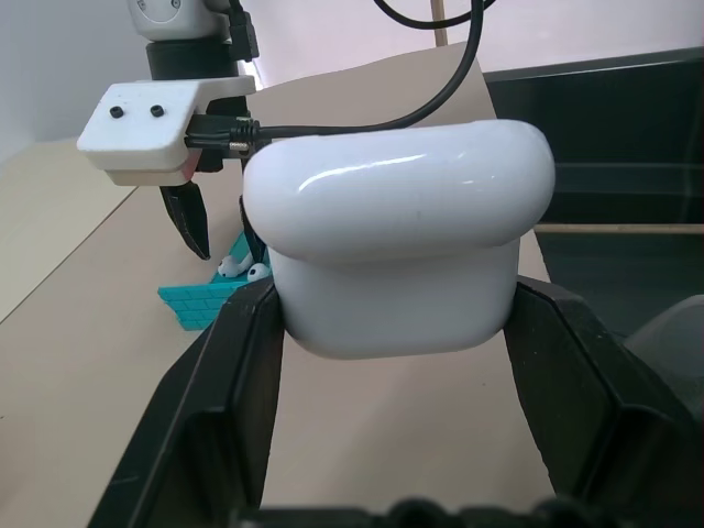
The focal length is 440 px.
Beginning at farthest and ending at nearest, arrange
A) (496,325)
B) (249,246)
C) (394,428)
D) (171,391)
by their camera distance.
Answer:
(249,246) → (394,428) → (496,325) → (171,391)

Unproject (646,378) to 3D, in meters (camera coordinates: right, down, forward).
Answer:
(0.042, 0.016, 0.061)

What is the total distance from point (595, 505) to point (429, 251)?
47mm

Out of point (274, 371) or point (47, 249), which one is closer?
point (274, 371)

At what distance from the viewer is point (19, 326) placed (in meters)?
0.31

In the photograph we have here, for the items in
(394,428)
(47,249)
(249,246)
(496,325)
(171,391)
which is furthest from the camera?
(47,249)

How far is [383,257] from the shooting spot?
74 millimetres

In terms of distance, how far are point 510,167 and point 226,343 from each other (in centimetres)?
5.2

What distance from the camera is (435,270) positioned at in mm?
82

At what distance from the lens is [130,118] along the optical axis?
0.599ft

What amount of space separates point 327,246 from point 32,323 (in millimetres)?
329

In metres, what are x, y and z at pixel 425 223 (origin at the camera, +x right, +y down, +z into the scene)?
(0.011, -0.007, 0.068)

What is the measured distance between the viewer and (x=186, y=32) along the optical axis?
212 millimetres

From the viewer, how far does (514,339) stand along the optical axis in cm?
8.9

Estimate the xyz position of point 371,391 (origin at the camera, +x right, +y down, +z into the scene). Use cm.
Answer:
(0.8, 5.5, 18.9)

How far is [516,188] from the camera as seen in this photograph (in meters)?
0.07

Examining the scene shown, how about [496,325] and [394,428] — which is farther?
[394,428]

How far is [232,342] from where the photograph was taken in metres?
0.07

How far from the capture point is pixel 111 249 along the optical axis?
0.37m

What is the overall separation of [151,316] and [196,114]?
145mm

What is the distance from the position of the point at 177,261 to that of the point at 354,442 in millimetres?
212

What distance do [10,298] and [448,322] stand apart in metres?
0.39

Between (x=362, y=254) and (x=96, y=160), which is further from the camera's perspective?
(x=96, y=160)
